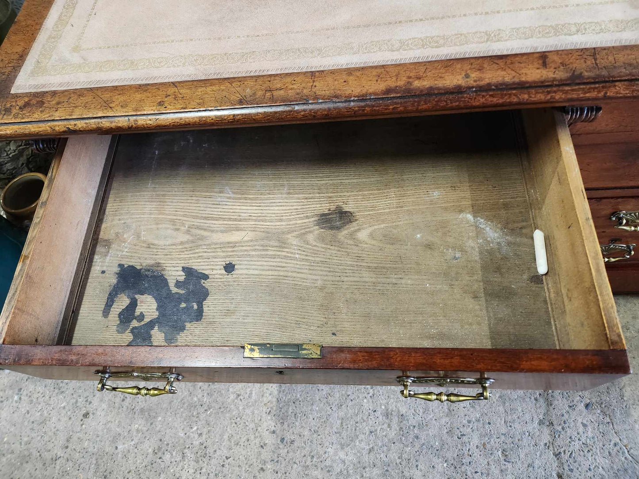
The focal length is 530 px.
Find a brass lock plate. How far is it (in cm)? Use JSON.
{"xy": [283, 351], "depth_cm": 56.7}
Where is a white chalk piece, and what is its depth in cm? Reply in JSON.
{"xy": [541, 252], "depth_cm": 67.6}
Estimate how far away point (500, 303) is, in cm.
67.1
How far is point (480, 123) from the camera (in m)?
0.79
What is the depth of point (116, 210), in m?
0.80
